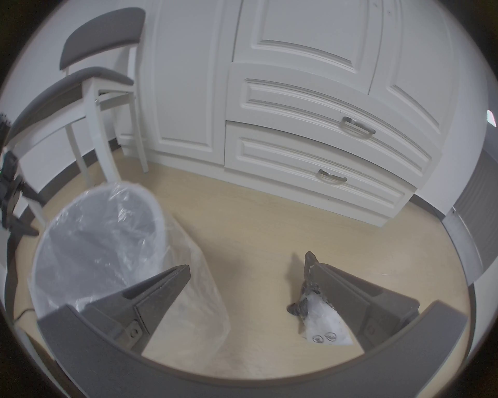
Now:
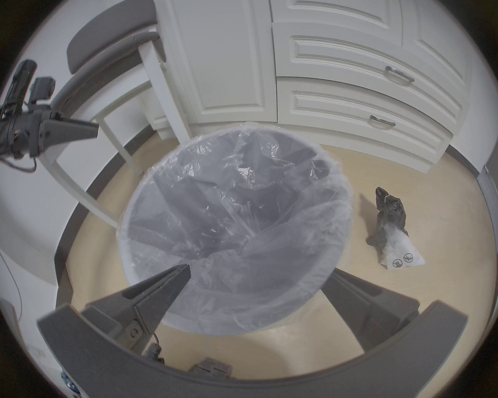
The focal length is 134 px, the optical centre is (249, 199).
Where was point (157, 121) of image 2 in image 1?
[123, 137]
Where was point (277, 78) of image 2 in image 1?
[226, 121]
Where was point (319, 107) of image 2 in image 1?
[265, 156]
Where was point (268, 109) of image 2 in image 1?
[216, 151]
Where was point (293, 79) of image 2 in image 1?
[241, 125]
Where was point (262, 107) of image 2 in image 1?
[211, 148]
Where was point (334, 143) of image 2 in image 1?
[280, 193]
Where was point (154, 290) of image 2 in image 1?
on the gripper
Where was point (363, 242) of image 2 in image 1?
[283, 309]
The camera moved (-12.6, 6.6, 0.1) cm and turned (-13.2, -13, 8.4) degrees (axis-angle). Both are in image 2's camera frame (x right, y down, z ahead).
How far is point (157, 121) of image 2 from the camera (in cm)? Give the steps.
Match in image 1: (123, 137)
Lens distortion: too large to triangulate
Depth by eye ≈ 65.1 cm
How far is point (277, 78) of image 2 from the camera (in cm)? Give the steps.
Match in image 1: (226, 121)
Lens distortion: too large to triangulate
Depth by eye ≈ 34.8 cm
